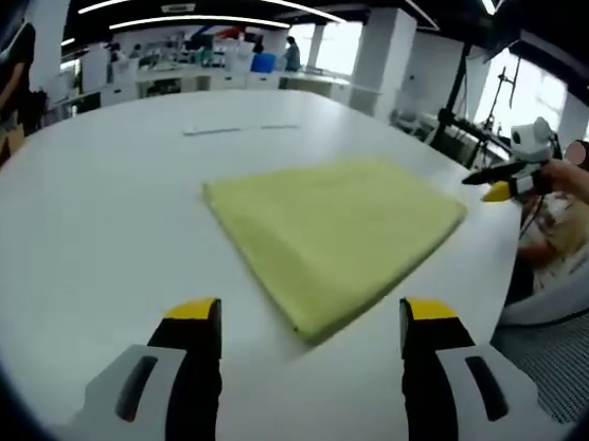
Q: Say which is nearer to the lens: the spot at pixel (214, 228) or the spot at pixel (280, 377).
A: The spot at pixel (280, 377)
Q: Say which is nearer to the lens: the spot at pixel (482, 254) or the spot at pixel (340, 87).
A: The spot at pixel (482, 254)
Q: Say which is nearer to the lens: the spot at pixel (309, 19) or the spot at pixel (283, 198).
A: The spot at pixel (283, 198)
Q: How far away from the viewer does the spot at pixel (326, 48) sit, in m?
A: Approx. 4.567 m
Q: Determine the distance from the spot at pixel (326, 48) to the spot at pixel (283, 198). I need it in m.
A: Approx. 6.244 m
Q: What's the distance between the spot at pixel (482, 254) and the spot at pixel (340, 87), in m?
A: Approx. 3.120 m
